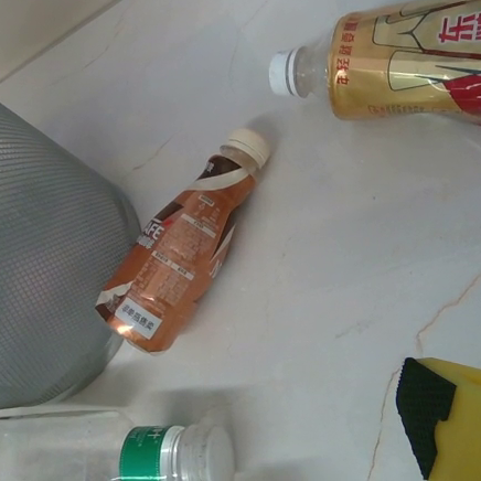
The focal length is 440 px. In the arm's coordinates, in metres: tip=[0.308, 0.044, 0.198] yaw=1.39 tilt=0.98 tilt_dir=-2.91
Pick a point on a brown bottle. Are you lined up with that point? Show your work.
Brown bottle: at (170, 265)
Going straight down, the gripper lands at: (359, 392)
Error right in the picture: about -0.093 m
Error up in the picture: about 0.074 m
Picture right, in the arm's axes = (cos(yaw), sin(yaw)) = (cos(1.39), sin(1.39)) = (0.180, 0.984)
Picture up, in the arm's axes = (-sin(yaw), cos(yaw)) = (-0.984, 0.180)
Move = error right * picture right + error up * picture up = -0.093 * (0.180, 0.984) + 0.074 * (-0.984, 0.180) = (-0.090, -0.078) m
Target = tip + move = (0.308, 0.044) + (-0.090, -0.078) = (0.218, -0.034) m
Length of the move = sqrt((-0.090)^2 + (-0.078)^2) = 0.119 m
Lined up (within 0.02 m)? 0.119 >= 0.02, so no
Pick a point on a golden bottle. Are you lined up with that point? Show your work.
Golden bottle: at (451, 54)
Going straight down, the gripper lands at: (359, 392)
Error right in the picture: about 0.078 m
Error up in the picture: about 0.153 m
Picture right, in the arm's axes = (cos(yaw), sin(yaw)) = (cos(1.39), sin(1.39)) = (0.180, 0.984)
Picture up, in the arm's axes = (-sin(yaw), cos(yaw)) = (-0.984, 0.180)
Move = error right * picture right + error up * picture up = 0.078 * (0.180, 0.984) + 0.153 * (-0.984, 0.180) = (-0.137, 0.104) m
Target = tip + move = (0.308, 0.044) + (-0.137, 0.104) = (0.171, 0.148) m
Length of the move = sqrt((-0.137)^2 + 0.104^2) = 0.172 m
Lined up (within 0.02 m)? 0.172 >= 0.02, so no
